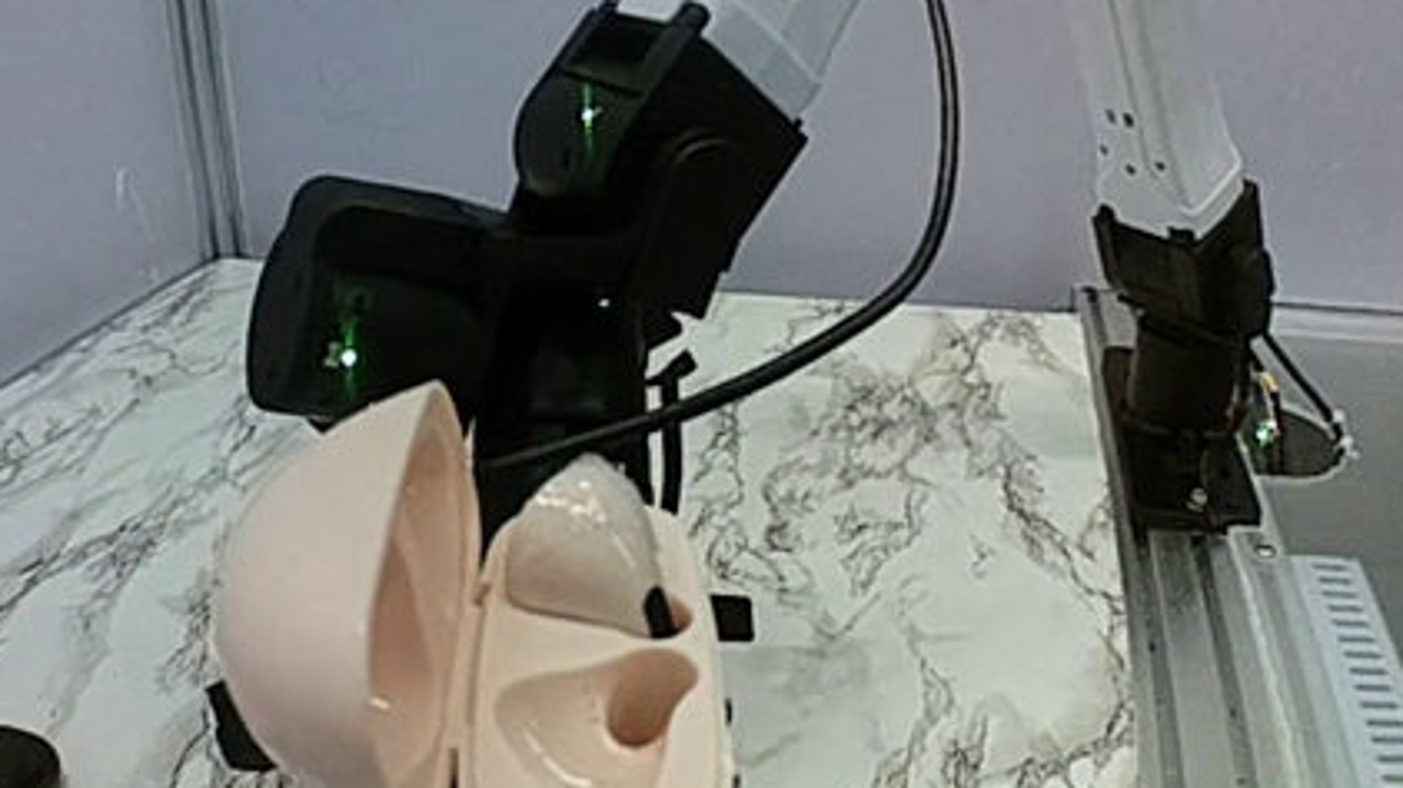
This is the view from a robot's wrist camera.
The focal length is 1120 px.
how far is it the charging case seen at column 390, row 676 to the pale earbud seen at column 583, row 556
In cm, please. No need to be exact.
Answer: 2 cm
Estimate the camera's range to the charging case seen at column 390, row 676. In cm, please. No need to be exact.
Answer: 7 cm
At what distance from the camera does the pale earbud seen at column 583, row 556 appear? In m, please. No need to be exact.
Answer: 0.09 m
